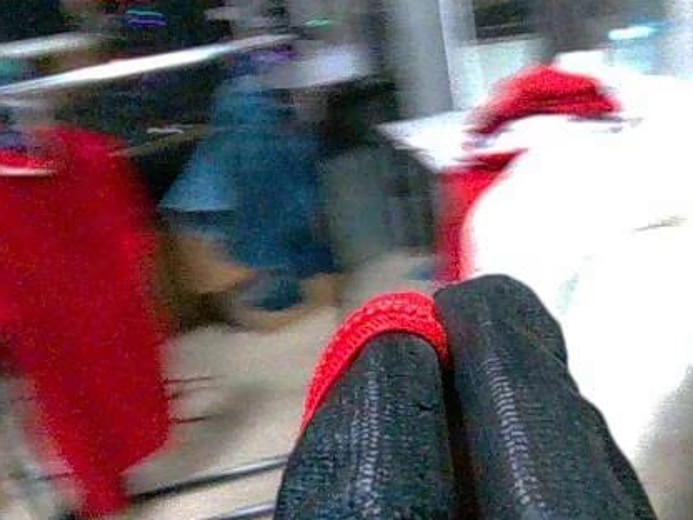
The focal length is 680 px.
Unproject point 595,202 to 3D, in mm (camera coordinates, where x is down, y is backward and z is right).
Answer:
(-41, -473, 180)

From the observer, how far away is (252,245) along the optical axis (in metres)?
1.07

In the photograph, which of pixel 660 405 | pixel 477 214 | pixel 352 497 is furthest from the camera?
pixel 477 214

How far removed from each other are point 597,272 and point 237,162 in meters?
0.74

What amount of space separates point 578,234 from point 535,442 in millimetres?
411

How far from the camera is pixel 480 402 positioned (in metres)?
0.07

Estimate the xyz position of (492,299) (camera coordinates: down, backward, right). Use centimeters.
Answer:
(0.5, -8.4, 1.8)

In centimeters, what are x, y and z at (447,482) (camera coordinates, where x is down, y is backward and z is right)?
(2.0, -6.0, 0.9)

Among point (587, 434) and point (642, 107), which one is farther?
point (642, 107)

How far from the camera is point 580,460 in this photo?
0.196ft

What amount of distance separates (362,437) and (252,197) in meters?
1.04

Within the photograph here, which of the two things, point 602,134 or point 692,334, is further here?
point 602,134

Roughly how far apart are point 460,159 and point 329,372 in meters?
0.75

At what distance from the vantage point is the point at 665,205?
45.8cm

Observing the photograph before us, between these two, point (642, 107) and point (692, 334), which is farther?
point (642, 107)

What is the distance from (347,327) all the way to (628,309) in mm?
360

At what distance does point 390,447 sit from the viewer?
0.06 meters

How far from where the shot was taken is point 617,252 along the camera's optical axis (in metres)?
0.43

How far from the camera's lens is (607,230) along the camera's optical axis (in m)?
0.45

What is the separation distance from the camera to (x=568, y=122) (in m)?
0.70

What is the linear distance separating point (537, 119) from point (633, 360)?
0.40 m

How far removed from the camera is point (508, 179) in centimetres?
61.6

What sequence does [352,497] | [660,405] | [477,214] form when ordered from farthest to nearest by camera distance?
[477,214]
[660,405]
[352,497]
